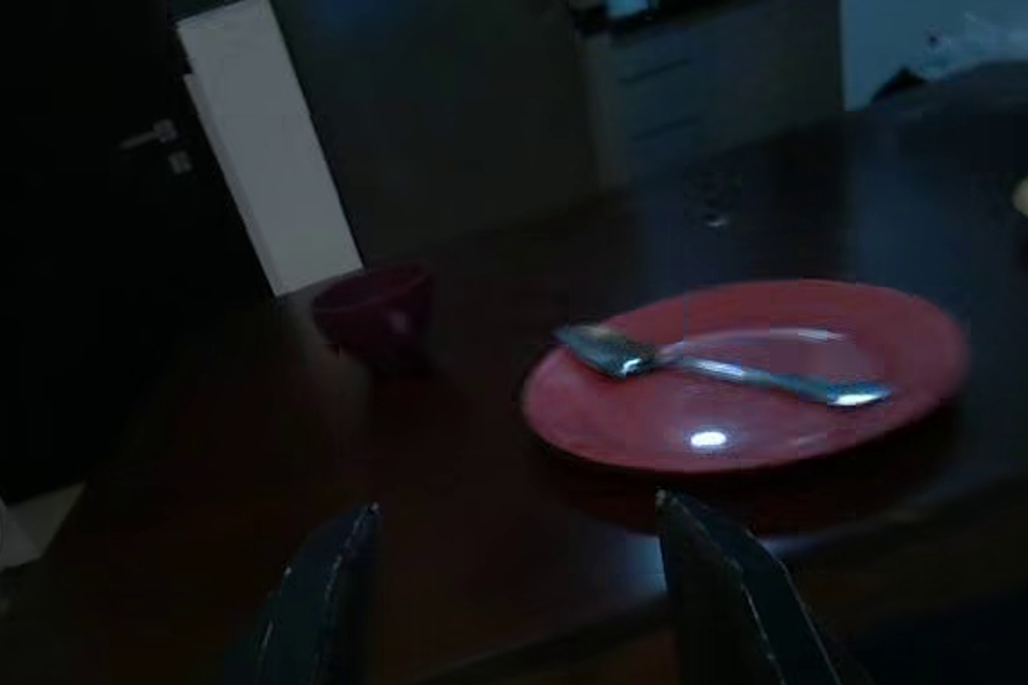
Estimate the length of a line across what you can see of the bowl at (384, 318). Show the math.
Physical span ~ 9.0 cm
Endpoints: (314, 318), (429, 318)
Apparent span = 429 - 314 = 115 px
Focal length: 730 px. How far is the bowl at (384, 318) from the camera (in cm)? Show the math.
Depth = focal length * physical span / apparent span = 730 * 9.0 / 115 = 57.1 cm
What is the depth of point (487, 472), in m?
0.402
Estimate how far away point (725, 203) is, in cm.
74.2
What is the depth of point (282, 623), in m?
0.078
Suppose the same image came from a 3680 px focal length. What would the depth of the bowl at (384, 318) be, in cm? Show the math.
Depth = focal length * physical span / apparent span = 3680 * 9.0 / 115 = 288.0 cm
